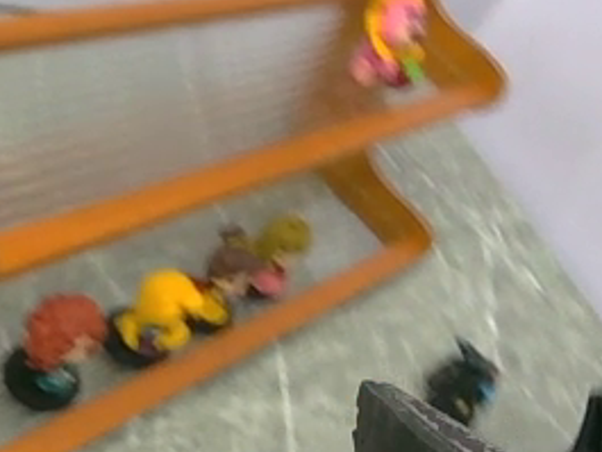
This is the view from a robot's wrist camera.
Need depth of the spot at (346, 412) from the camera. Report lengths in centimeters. 62.7 centimeters.
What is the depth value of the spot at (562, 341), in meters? 0.836 meters.
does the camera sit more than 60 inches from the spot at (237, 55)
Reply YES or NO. NO.
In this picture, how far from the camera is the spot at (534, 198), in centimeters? 100.6 centimeters.
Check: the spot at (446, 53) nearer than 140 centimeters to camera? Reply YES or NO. YES.
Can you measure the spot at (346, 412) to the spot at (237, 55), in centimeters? 25.6 centimeters.
